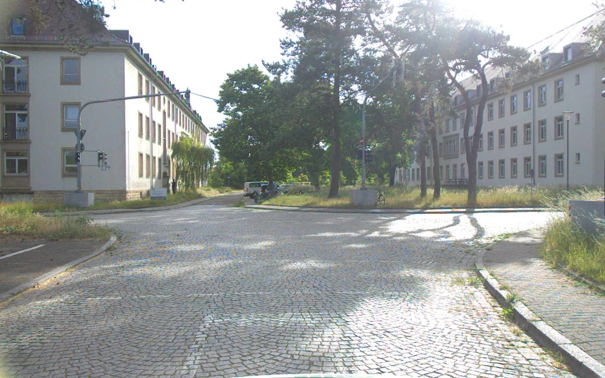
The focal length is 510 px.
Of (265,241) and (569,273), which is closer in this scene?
(569,273)

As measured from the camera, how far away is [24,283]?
8128mm

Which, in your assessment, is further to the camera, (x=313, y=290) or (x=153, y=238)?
(x=153, y=238)

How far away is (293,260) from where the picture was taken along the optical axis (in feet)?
33.4

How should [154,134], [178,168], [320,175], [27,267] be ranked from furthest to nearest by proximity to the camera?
[320,175]
[178,168]
[154,134]
[27,267]

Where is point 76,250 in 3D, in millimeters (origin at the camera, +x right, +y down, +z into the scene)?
(-5328, 1418, 11748)

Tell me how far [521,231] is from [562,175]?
125 feet

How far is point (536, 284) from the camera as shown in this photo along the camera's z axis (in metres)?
7.44

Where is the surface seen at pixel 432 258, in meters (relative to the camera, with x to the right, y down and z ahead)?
(2.64, 1.47, 10.72)

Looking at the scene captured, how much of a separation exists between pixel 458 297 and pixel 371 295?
4.10 ft

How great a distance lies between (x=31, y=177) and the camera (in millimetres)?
40152

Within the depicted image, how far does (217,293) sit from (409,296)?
8.72 ft

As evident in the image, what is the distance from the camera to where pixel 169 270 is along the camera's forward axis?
9082 mm

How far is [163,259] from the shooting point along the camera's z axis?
10521mm

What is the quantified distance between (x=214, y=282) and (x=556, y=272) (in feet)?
18.3

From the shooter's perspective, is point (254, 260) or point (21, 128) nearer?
point (254, 260)

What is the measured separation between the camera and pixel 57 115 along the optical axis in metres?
40.3

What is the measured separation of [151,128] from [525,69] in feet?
116

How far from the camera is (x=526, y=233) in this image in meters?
15.5

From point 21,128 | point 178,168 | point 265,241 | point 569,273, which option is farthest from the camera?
point 178,168

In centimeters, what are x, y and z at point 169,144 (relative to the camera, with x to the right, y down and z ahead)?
(-1663, -481, 6113)

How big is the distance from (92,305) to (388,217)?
685 inches

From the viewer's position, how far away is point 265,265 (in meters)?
9.42
